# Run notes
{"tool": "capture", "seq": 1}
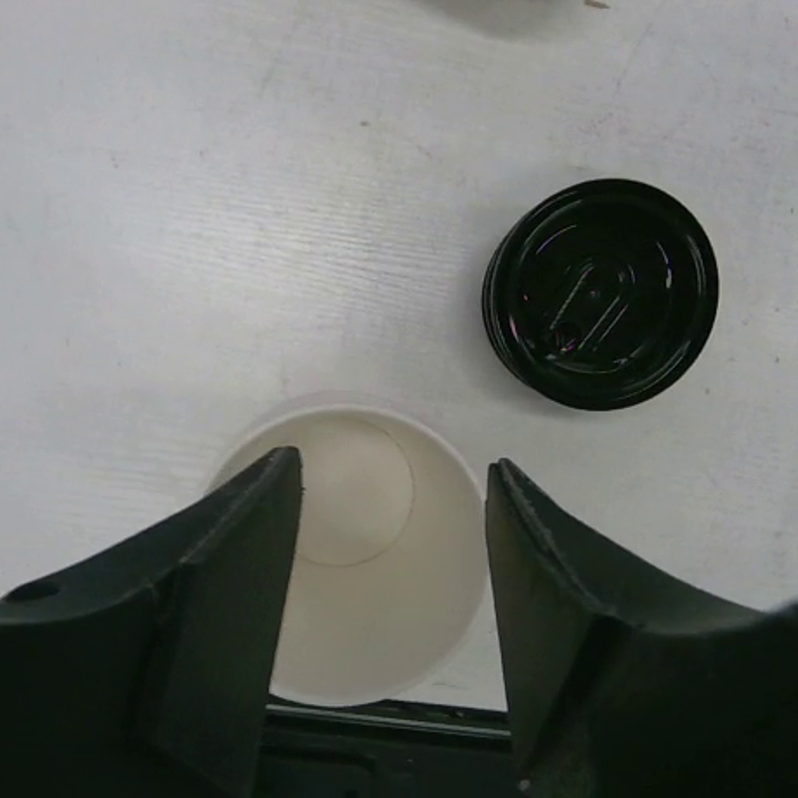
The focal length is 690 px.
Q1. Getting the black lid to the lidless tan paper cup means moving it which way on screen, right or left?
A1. left

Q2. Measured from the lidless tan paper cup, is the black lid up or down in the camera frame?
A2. up

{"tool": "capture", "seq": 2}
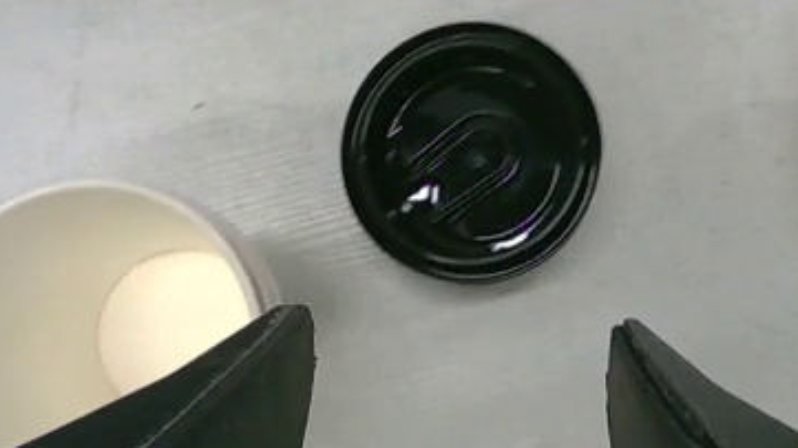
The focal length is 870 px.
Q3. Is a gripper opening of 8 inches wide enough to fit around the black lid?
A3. Yes

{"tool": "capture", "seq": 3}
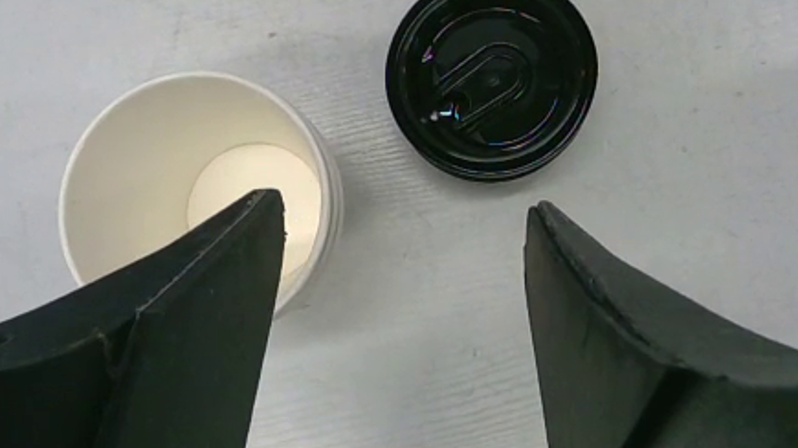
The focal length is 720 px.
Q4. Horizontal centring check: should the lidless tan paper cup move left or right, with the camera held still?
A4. right

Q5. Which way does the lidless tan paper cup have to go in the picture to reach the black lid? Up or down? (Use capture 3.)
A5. up

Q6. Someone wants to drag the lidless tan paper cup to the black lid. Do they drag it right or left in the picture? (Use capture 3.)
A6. right

